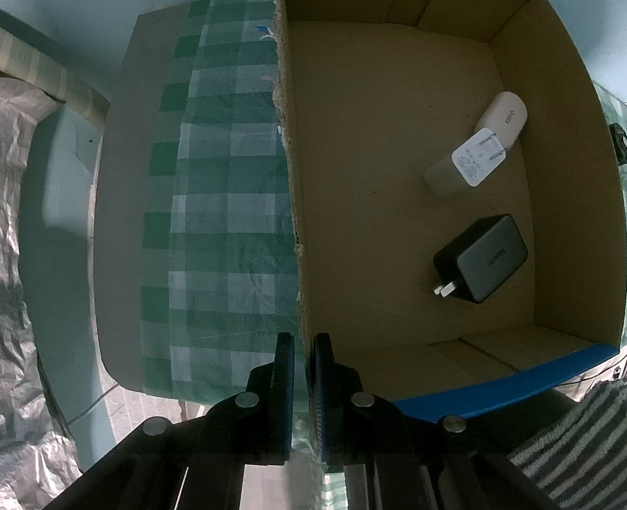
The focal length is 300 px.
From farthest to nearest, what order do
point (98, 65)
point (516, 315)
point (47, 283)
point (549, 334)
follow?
point (47, 283)
point (98, 65)
point (516, 315)
point (549, 334)

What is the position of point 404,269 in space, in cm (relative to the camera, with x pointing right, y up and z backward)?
(7.0, -1.1, -22.2)

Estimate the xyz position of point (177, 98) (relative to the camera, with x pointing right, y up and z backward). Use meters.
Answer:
(-0.117, 0.139, -0.215)

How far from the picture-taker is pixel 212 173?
216 millimetres

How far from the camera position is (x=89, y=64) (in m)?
0.27

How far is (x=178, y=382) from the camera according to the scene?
8.40 inches

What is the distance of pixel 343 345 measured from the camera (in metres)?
0.22

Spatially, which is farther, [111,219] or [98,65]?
[98,65]

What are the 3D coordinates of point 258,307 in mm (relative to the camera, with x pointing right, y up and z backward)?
(-41, -39, -217)

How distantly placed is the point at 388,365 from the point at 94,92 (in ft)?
1.49

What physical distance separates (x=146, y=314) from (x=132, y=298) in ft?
0.06

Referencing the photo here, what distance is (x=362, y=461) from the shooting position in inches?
2.41

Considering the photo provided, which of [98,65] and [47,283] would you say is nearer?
[98,65]

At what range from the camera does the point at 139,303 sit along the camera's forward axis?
21.2cm

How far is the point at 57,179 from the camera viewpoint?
1.186 feet

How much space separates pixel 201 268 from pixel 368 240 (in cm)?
12.8

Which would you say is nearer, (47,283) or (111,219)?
(111,219)

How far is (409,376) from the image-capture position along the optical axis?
165 mm

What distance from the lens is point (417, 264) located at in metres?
0.22

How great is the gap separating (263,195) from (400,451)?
7.64 inches

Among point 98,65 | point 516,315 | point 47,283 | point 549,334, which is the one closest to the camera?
point 549,334

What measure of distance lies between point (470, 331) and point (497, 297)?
40mm

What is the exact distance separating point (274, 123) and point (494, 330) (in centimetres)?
25.5
